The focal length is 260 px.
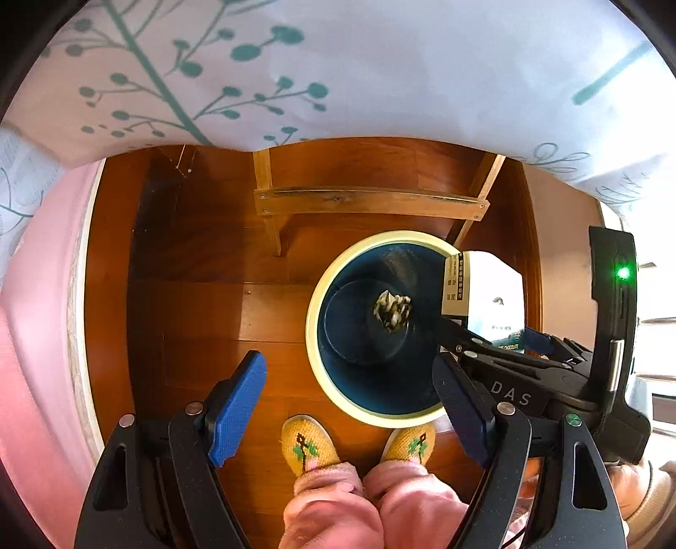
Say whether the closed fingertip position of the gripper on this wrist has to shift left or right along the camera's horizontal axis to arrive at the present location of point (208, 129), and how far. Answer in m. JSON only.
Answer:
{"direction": "left", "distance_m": 0.040}

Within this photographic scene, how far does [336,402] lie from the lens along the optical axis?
269 millimetres

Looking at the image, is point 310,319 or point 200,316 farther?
point 200,316

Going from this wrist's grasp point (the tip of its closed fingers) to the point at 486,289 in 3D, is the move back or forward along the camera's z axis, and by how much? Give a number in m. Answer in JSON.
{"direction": "forward", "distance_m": 0.038}

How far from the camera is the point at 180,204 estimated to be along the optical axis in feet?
1.68

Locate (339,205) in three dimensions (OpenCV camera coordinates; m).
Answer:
(-0.012, -0.136, 0.408)

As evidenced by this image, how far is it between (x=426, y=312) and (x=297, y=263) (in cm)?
28.0

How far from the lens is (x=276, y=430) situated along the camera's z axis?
501mm

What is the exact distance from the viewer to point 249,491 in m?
0.47

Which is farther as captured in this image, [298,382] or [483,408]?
[298,382]

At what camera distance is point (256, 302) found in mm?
521

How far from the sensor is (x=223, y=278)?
515 millimetres

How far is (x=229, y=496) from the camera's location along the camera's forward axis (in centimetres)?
46.2

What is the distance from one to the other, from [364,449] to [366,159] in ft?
2.29

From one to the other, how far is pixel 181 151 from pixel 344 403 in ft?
2.08

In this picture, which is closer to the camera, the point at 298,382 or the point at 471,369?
the point at 471,369

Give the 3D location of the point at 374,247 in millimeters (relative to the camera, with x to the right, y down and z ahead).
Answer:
(33, -49, 308)

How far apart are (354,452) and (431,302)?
389 millimetres

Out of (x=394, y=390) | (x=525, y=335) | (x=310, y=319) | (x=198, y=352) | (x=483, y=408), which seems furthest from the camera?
(x=198, y=352)

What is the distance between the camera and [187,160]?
0.50 meters

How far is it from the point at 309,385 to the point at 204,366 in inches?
9.45

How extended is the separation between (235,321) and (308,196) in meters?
0.30

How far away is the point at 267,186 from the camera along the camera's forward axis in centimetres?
38.1

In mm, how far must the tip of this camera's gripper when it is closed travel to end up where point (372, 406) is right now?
209

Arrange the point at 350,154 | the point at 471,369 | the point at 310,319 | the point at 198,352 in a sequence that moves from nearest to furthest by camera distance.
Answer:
the point at 471,369, the point at 310,319, the point at 198,352, the point at 350,154

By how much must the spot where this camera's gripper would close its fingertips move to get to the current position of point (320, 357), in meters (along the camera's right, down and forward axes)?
(-0.029, 0.043, 0.152)

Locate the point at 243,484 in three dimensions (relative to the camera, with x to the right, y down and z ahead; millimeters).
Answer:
(-259, 491, 474)
